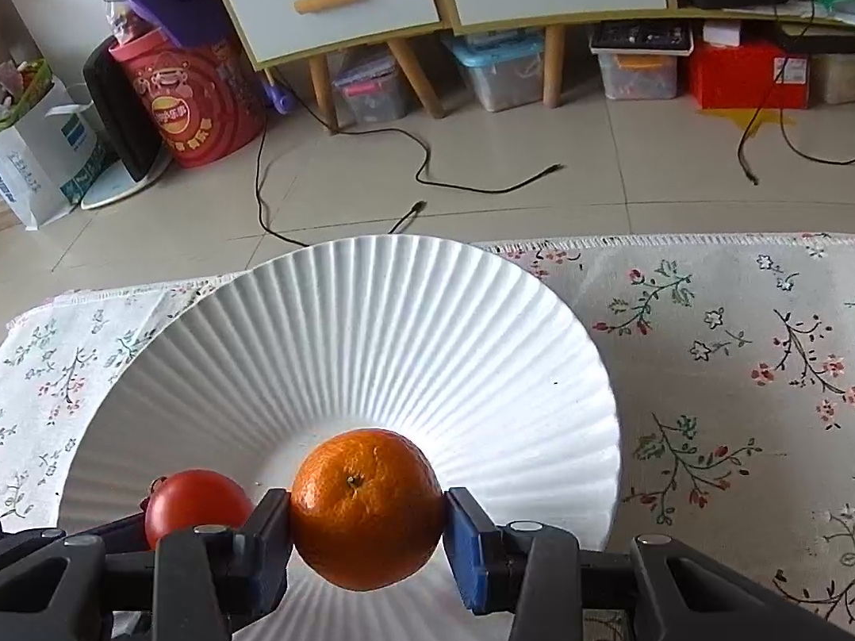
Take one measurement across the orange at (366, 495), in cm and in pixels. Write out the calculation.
Physical size ≈ 3.7 cm
Opposite edges: (360, 429), (375, 589)
Size in the image = √((375 - 360)² + (589 - 429)²) = 161 px
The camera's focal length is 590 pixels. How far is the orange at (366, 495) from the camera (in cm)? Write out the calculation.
Depth = focal length · physical size / size in the image = 590 · 3.7 / 161 = 13.6 cm
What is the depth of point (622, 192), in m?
0.78
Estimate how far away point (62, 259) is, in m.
1.22
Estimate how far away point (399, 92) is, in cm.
104.9
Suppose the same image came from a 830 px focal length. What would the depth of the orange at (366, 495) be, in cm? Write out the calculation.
Depth = focal length · physical size / size in the image = 830 · 3.7 / 161 = 19.1 cm
